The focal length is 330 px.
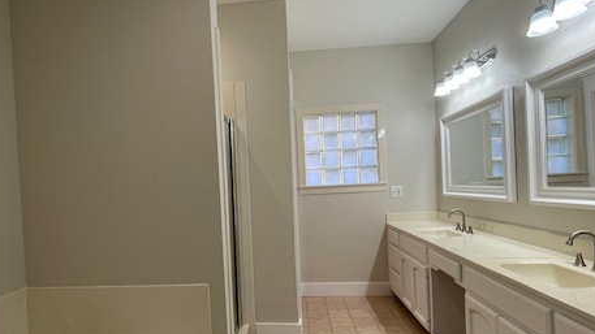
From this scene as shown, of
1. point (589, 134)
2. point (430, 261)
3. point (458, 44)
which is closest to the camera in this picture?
point (589, 134)

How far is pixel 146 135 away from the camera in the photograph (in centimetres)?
154

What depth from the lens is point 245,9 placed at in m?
2.70

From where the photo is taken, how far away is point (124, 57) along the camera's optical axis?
1.56 meters

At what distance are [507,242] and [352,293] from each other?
176 centimetres

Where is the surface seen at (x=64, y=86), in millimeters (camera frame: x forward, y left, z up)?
(1548, 1114, 382)

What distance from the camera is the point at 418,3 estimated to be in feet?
9.68

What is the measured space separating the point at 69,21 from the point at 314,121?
255cm

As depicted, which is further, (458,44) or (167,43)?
(458,44)

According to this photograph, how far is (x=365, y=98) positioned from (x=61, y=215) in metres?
3.03

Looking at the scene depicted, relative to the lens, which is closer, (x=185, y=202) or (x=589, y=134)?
(x=185, y=202)

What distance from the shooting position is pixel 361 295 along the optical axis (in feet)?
11.8

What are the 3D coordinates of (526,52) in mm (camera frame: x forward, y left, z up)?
(2261, -1426, 709)

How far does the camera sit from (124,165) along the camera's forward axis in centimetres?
153

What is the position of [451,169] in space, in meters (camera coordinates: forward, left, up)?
(3.38, -1.48, -0.04)

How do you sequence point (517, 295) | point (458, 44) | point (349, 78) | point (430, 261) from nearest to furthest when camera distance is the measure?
point (517, 295), point (430, 261), point (458, 44), point (349, 78)

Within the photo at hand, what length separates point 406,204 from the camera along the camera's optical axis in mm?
3660

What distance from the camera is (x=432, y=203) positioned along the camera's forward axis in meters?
3.66

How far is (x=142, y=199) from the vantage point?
1530mm

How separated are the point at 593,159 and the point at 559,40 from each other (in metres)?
0.68

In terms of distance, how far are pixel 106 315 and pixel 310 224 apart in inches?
94.8

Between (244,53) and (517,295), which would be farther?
(244,53)

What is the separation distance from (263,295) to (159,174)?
151 cm
